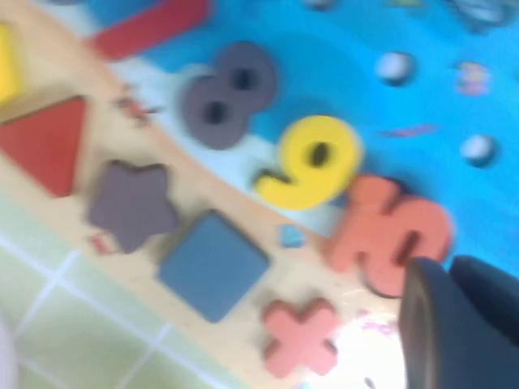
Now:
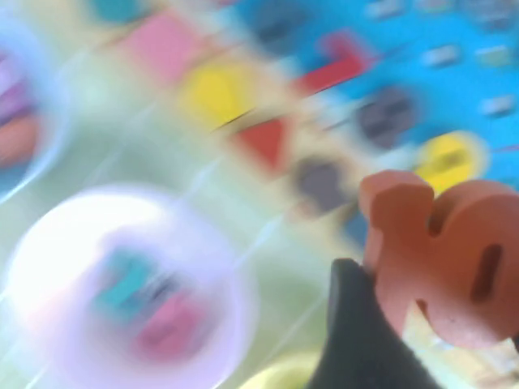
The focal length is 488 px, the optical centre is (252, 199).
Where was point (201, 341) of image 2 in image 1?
out of view
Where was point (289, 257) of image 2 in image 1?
[95, 306]
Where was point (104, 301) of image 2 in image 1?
out of view
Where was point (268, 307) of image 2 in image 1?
[75, 374]
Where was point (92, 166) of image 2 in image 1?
out of view
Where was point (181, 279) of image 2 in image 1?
out of view
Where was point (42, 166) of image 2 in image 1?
out of view
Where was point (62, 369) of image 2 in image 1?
out of view
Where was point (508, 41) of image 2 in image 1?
out of view
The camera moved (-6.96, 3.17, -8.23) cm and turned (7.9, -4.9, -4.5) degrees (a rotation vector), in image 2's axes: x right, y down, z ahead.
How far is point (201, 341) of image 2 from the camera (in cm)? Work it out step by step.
Match in image 1: out of view, so can't triangulate
Depth ≈ 28.4 cm
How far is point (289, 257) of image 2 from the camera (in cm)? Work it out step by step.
Match in image 1: (95, 306)
Lens distortion: small
Corrected for the turn = (95, 306) rotated by (-7.9, 4.9, 4.5) degrees = (124, 364)
Disparity in x = 124 - 289 = -165 px
Pixels from centre = 124 - 252 = -128 px
Depth = (focal length × move right - pixels from centre × move ahead) / disparity = (488 × (-6.96) - (-128) × (-8.23)) / (-165) = (-3396.48 - 1053.44) / (-165) = -4449.92 / (-165) = 27.0 cm
